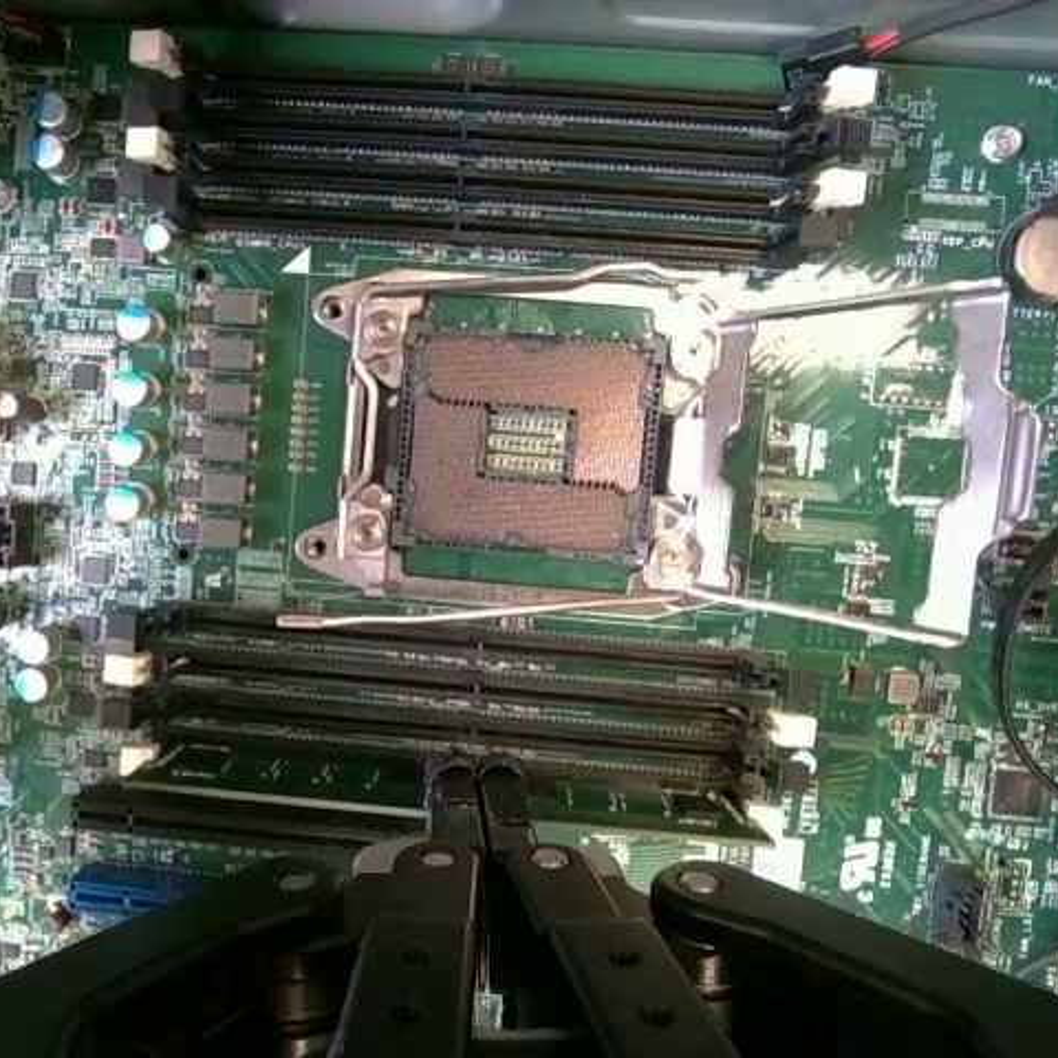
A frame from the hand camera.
From this photo, how wide is the CPU socket?
(A) 0.060m (B) 0.285m (C) 0.170m (D) 0.101m

A

distance camera the CPU socket
(A) 0.110m (B) 0.200m

B

For the log: distance between the ram near (263, 765) and the CPU socket near (501, 444)?
(A) 0.413m (B) 0.193m (C) 0.091m

C

